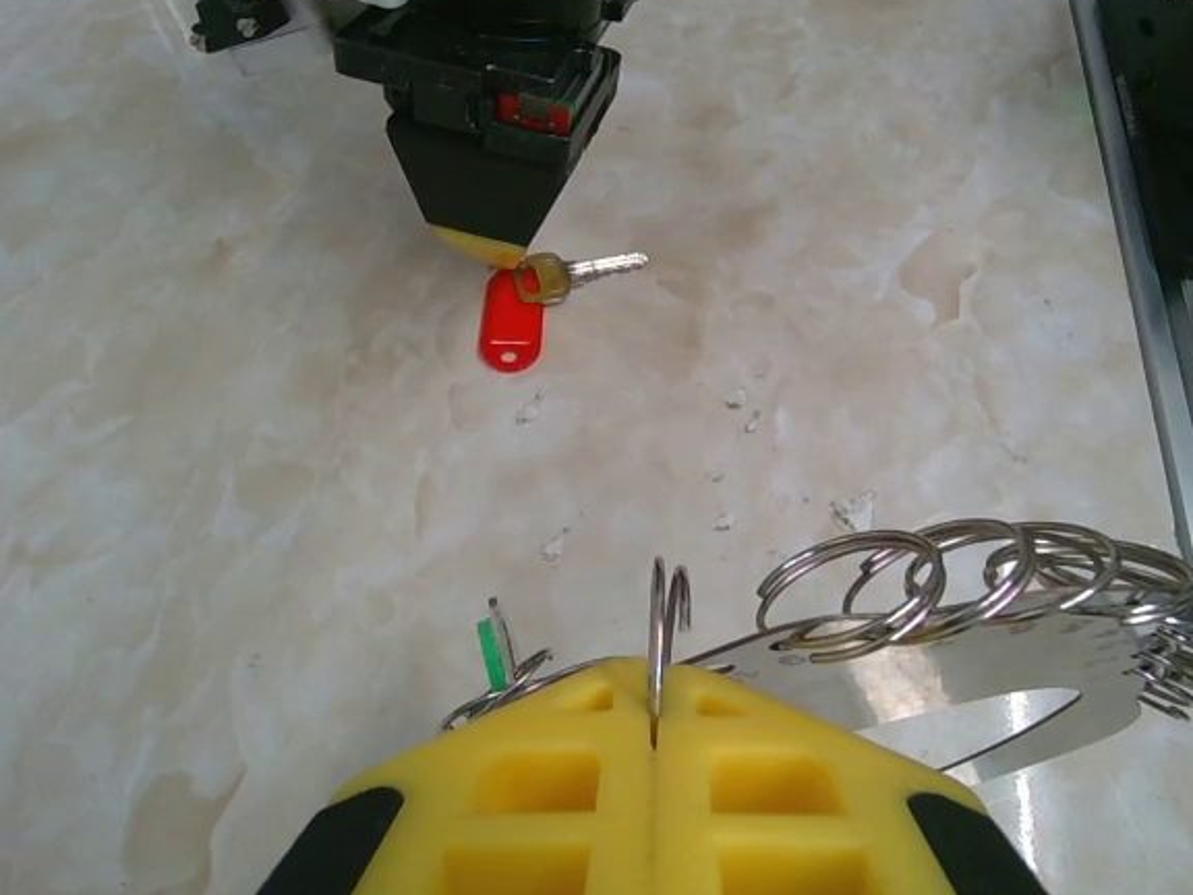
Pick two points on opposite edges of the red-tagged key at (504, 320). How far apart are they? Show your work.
Real span ≈ 2.2 cm
Edge pixels: (483, 317), (541, 326)
Span in the image = √((541 − 483)² + (326 − 317)²) = 59 px
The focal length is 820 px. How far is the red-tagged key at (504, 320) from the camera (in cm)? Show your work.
Distance = focal length × real span ÷ span in the image = 820 × 2.2 ÷ 59 = 30.6 cm
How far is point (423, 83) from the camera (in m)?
0.217
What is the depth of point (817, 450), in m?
0.276
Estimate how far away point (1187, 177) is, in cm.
33.4
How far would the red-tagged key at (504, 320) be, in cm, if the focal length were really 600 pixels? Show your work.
Distance = focal length × real span ÷ span in the image = 600 × 2.2 ÷ 59 = 22.4 cm
